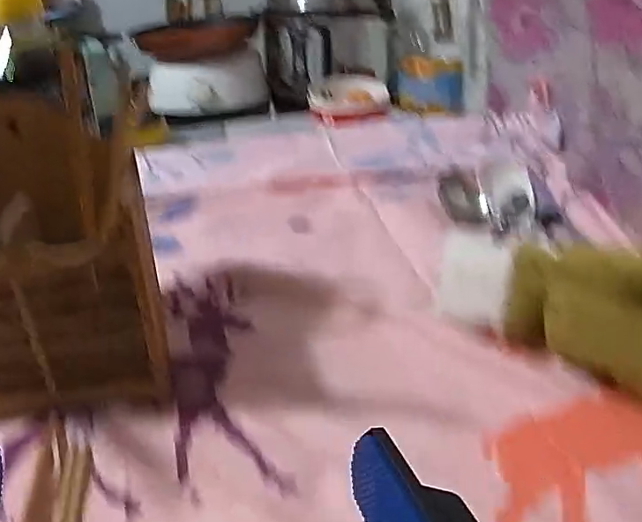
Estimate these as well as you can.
Query: I need the depth offset of the spot at (x=167, y=1) relative to the spot at (x=454, y=78), please. Use centimetres. Return JSON.
Result: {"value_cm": 144.6}
Query: What's the 3D distance the spot at (x=298, y=457) to the spot at (x=1, y=395) (centimetres)? Return JSON.
Result: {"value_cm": 19.2}
Query: The spot at (x=298, y=457) is how far from the camera (centimetres)? Return JSON.
Result: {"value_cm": 28.8}
Query: Which lies at a shorter distance from the camera: the spot at (x=623, y=195) or the spot at (x=512, y=109)? Return JSON.
Result: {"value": "spot at (x=623, y=195)"}
